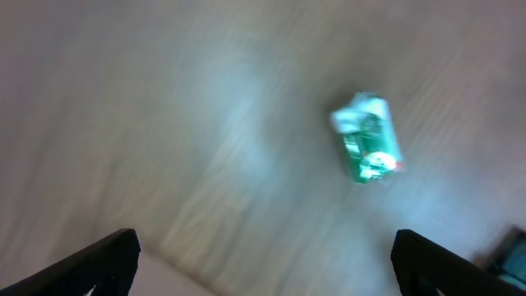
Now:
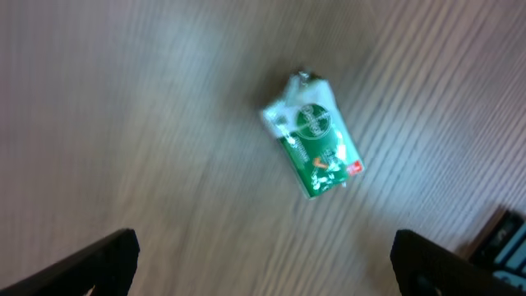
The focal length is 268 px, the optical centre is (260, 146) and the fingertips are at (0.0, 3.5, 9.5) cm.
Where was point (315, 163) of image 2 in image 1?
[367, 156]
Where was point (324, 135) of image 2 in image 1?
[379, 137]
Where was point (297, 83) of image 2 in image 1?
[363, 98]
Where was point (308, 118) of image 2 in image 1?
[369, 123]
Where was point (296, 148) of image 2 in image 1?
[355, 143]
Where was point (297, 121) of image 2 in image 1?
[360, 123]
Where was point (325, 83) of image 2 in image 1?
[383, 101]
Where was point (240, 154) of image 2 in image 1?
[308, 145]
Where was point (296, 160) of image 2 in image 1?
[354, 152]
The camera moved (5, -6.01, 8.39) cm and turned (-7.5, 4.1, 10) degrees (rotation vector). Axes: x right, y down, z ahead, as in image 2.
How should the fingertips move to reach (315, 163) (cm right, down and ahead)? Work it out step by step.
Match in image 1: (367, 156)
Lens distortion: small
Corrected for the turn = (367, 156) rotated by (7.5, -4.1, -10) degrees = (343, 104)
Shift in y = 104 - 163 = -59 px
Pixels from centre = 104 - 146 = -42 px
Depth = (focal length × move down - pixels from centre × move ahead) / shift = (268 × (-6.01) - (-42) × 8.39) / (-59) = (-1610.68 - (-352.38)) / (-59) = -1258.3 / (-59) = 21.3 cm
Right of the camera = (x - centre x) × depth / focal length = (315 - 260) × 21.3 / 268 = 4.4 cm
Down from the camera = (y - centre y) × depth / focal length = (163 - 146) × 21.3 / 268 = 1.4 cm
Offset = (right, down, depth) - fingertips = (4.4, 1.4, 21.3) - (0.0, 3.5, 9.5) = (4.4, -2.1, 11.8) cm
Between the fingers? no
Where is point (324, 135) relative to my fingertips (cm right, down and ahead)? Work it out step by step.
Match in image 1: (379, 137)
Lens distortion: small
Corrected for the turn = (379, 137) rotated by (7.5, -4.1, -10) degrees = (352, 84)
Shift in y = 84 - 135 = -51 px
Pixels from centre = 84 - 146 = -62 px
Depth = (focal length × move down - pixels from centre × move ahead) / shift = (268 × (-6.01) - (-62) × 8.39) / (-51) = (-1610.68 - (-520.18)) / (-51) = -1090.5 / (-51) = 21.4 cm
Right of the camera = (x - centre x) × depth / focal length = (324 - 260) × 21.4 / 268 = 5.1 cm
Down from the camera = (y - centre y) × depth / focal length = (135 - 146) × 21.4 / 268 = -0.9 cm
Offset = (right, down, depth) - fingertips = (5.1, -0.9, 21.4) - (0.0, 3.5, 9.5) = (5.1, -4.4, 11.9) cm
Between the fingers? no
